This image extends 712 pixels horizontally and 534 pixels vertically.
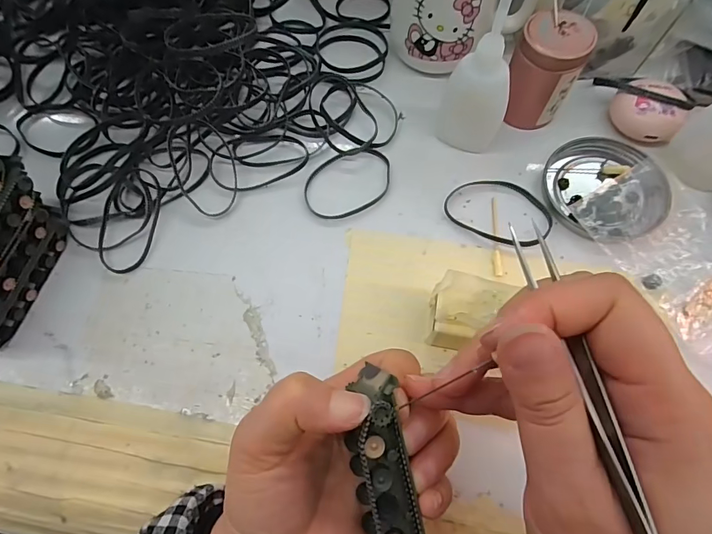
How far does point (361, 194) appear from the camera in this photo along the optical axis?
0.980ft

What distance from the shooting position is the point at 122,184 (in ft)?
0.98

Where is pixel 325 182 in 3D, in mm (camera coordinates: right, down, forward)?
(-22, -61, 302)

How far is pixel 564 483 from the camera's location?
4.87 inches

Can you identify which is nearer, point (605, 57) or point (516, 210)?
point (516, 210)

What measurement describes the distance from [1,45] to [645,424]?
50.4cm

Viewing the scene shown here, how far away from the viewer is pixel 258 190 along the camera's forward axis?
30.1 cm

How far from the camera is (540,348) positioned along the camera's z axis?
0.12m

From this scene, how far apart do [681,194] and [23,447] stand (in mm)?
431

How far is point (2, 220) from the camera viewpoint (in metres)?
0.23

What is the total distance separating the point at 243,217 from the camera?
29.4 centimetres

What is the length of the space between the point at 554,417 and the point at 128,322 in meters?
0.25

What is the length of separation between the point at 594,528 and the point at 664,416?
0.121 ft

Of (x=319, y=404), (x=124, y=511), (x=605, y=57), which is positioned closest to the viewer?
(x=319, y=404)

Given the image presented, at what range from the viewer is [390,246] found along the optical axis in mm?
284

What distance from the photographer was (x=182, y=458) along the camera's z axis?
0.758 feet

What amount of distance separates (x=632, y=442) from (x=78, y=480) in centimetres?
25.9

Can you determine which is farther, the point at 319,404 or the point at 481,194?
the point at 481,194

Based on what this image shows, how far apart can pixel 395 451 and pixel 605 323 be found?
0.286ft

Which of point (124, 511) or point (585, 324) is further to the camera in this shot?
point (124, 511)

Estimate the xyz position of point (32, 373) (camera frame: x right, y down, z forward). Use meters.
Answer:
(-0.201, 0.066, 0.255)

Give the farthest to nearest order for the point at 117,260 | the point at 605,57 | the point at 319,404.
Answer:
the point at 605,57 > the point at 117,260 > the point at 319,404

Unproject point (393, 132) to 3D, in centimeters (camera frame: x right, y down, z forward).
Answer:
(2.8, -10.2, 31.7)
